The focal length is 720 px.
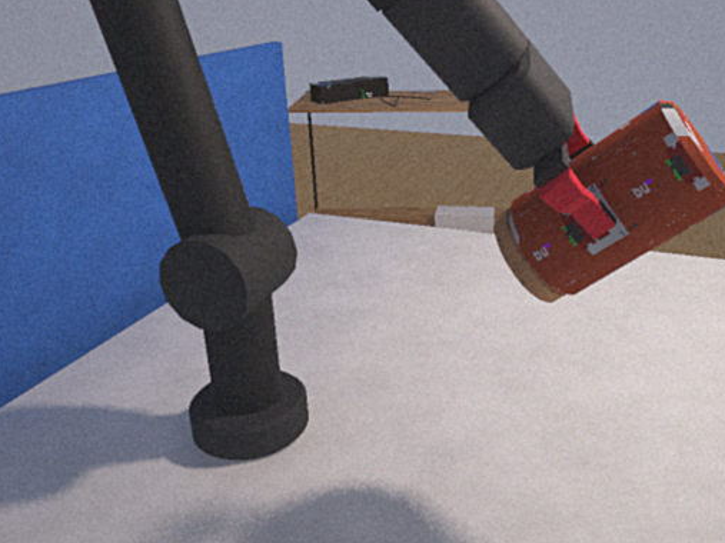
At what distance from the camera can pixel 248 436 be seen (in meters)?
0.655

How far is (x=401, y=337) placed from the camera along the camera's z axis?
857 mm

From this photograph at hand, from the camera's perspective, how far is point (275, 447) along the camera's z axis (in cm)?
66.9

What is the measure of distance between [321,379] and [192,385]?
0.441ft

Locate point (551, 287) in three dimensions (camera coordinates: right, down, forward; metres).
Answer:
(0.137, 0.012, 0.513)

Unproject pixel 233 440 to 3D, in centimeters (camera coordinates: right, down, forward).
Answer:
(-11.1, 14.8, 65.7)

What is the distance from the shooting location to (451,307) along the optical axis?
0.921m

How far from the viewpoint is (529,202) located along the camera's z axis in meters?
0.506

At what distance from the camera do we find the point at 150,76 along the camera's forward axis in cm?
56.9

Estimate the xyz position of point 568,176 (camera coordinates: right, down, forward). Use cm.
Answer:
(12.4, -5.7, 42.5)

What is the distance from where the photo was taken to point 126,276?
0.957 meters

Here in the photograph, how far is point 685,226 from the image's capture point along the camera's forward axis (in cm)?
46.7

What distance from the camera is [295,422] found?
26.69 inches

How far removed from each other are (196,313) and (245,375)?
2.90 inches
